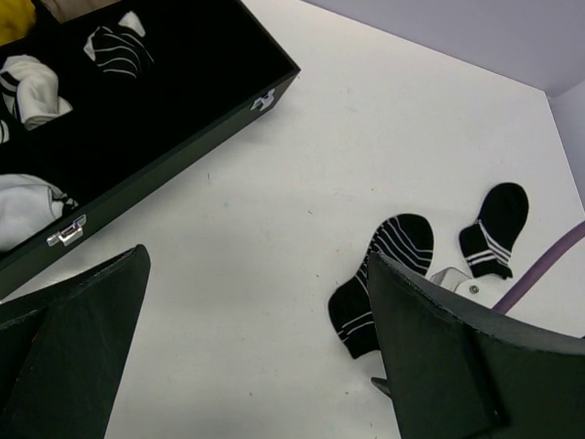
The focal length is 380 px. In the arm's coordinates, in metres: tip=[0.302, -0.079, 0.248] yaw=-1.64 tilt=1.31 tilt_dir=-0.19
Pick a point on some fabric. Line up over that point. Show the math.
Fabric: pixel (30, 84)
Going straight down, the gripper lands at: (157, 325)
Gap right in the picture: about -0.140 m
Gap up in the picture: about 0.185 m
Picture right, in the arm's axes = (cos(yaw), sin(yaw)) = (cos(-1.64), sin(-1.64)) = (-0.069, -0.998)
Picture up, in the arm's axes = (-sin(yaw), cos(yaw)) = (0.998, -0.069)
Move = gap right * picture right + gap up * picture up = -0.140 * (-0.069, -0.998) + 0.185 * (0.998, -0.069) = (0.194, 0.127) m
New position = tip + move = (0.302, -0.079) + (0.194, 0.127) = (0.496, 0.048) m
Distance to move = sqrt(0.194^2 + 0.127^2) = 0.232 m
Lined up before moving (within 0.02 m)? 0.232 >= 0.02, so no
